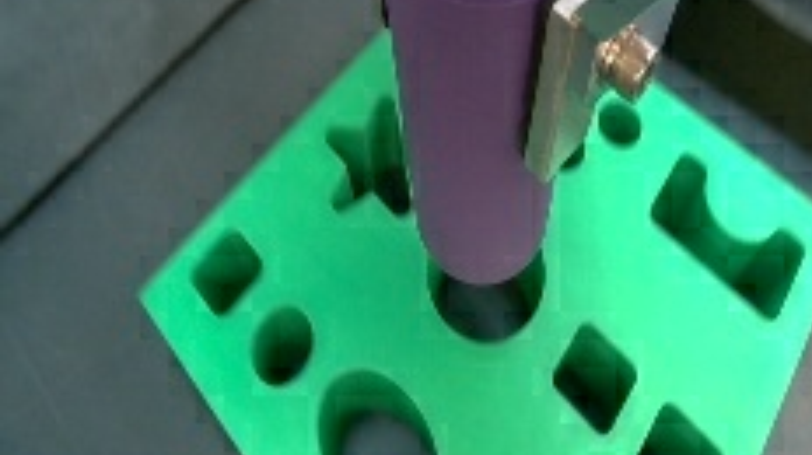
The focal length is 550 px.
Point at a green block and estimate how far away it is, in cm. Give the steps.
Position in the image: (614, 442)
Edges: (201, 228), (759, 454)
Size in pixels = sqrt((759 - 201)^2 + (454 - 228)^2) = 602 px
Real size: about 24.8 cm
Distance from the camera = focal length * real size / size in pixels = 550 * 24.8 / 602 = 22.7 cm
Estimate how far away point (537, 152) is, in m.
0.129
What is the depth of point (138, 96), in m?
0.349
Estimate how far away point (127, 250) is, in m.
0.309
